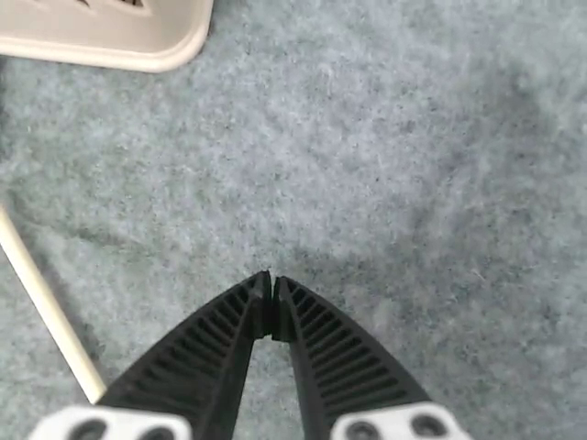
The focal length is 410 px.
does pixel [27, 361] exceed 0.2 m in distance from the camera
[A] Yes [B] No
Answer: [B] No
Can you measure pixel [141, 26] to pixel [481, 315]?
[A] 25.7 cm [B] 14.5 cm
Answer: [B] 14.5 cm
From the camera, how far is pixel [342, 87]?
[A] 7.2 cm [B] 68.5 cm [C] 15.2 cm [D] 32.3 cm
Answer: [C] 15.2 cm
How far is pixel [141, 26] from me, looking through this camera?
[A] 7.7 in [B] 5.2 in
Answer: [B] 5.2 in
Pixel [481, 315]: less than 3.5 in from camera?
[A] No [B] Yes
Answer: [A] No
